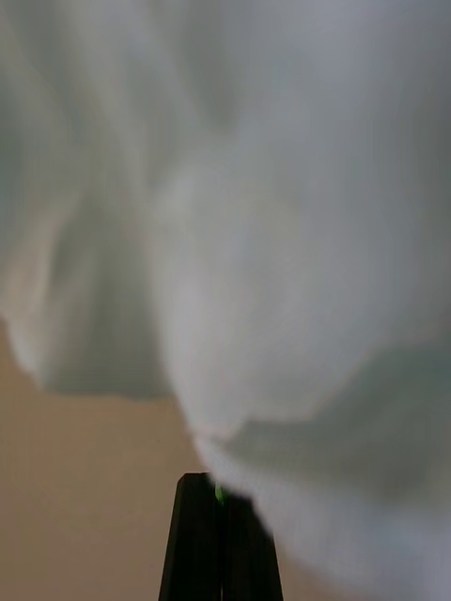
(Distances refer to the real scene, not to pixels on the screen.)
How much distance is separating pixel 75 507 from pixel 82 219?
0.167 metres

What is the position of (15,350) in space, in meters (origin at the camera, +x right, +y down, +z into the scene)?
(-0.123, 0.030, 0.217)

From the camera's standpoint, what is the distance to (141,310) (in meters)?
0.184

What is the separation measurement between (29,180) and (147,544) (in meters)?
0.212

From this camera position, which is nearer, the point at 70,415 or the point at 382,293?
the point at 382,293

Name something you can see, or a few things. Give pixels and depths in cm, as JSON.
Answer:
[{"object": "pale blue flower", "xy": [234, 234], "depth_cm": 16.8}]

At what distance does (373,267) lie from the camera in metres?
0.153

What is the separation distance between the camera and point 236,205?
168 mm

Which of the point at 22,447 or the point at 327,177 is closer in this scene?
the point at 327,177

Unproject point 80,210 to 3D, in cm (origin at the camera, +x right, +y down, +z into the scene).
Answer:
(-7.5, -4.7, 19.2)

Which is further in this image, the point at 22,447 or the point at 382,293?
the point at 22,447

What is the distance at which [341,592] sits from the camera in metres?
0.191

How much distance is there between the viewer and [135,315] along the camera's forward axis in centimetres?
18.4

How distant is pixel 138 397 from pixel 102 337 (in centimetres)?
3.7

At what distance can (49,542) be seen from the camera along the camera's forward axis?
21.6cm

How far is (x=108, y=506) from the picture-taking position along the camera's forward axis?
0.211 meters

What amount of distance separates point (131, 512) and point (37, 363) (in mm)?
101

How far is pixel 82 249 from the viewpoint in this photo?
191 mm
